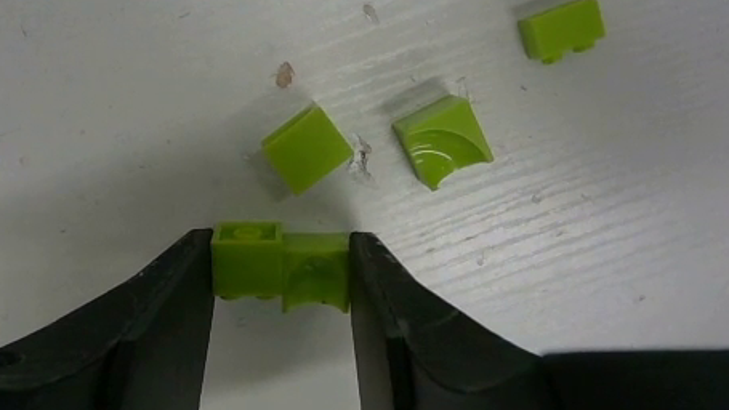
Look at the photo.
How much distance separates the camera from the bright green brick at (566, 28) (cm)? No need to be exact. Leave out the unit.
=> 14
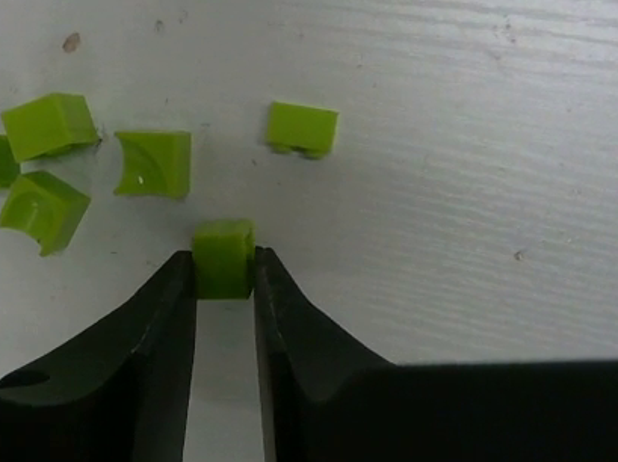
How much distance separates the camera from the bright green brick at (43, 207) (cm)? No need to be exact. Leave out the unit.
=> 15
